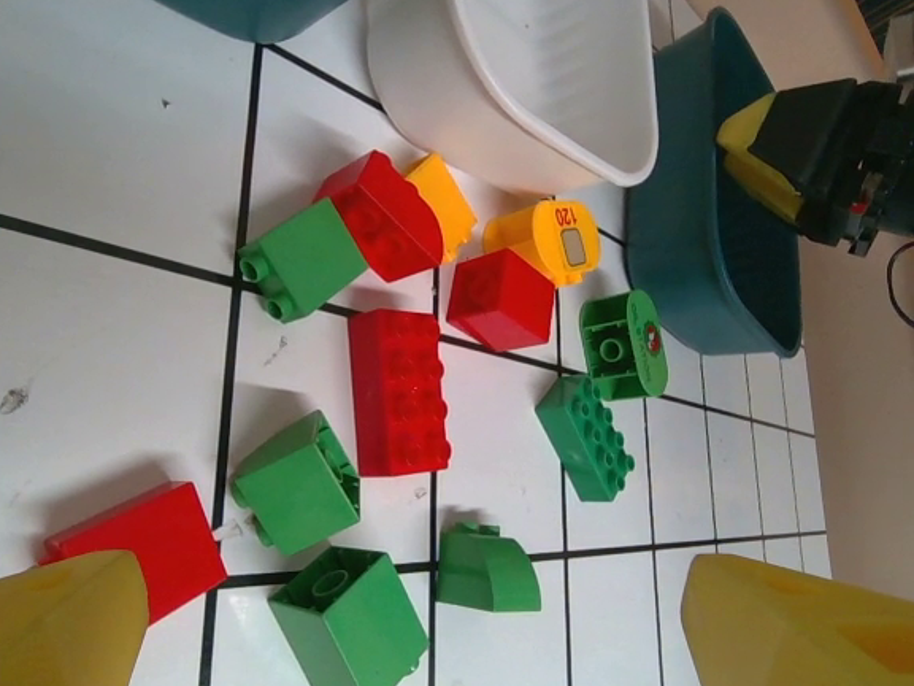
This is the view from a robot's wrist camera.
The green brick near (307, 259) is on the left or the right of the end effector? Left
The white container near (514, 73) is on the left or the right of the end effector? Right
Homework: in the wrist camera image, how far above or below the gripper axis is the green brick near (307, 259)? Up 3 millimeters
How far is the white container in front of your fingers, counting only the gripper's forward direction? 331 millimeters
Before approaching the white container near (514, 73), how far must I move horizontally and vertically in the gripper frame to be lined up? Right 61 millimeters, up 57 millimeters
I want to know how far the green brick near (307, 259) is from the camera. 224 millimeters
